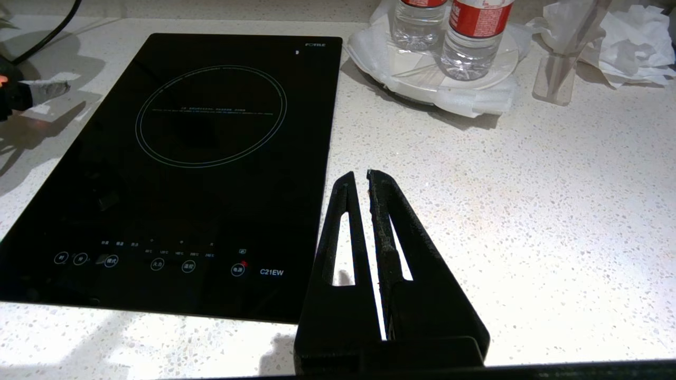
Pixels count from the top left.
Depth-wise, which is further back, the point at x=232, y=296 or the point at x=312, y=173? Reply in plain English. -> Of the point at x=232, y=296 and the point at x=312, y=173, the one with the larger depth is the point at x=312, y=173.
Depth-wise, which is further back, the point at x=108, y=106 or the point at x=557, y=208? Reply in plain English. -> Of the point at x=108, y=106 and the point at x=557, y=208, the one with the larger depth is the point at x=108, y=106.
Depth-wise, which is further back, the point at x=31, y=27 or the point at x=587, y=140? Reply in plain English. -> Of the point at x=31, y=27 and the point at x=587, y=140, the one with the larger depth is the point at x=31, y=27.
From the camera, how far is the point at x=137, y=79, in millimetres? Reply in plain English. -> In this image, the depth of the point at x=137, y=79 is roughly 476 millimeters.
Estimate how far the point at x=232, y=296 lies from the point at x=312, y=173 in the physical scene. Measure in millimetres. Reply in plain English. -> The actual distance between the point at x=312, y=173 and the point at x=232, y=296 is close to 149 millimeters.
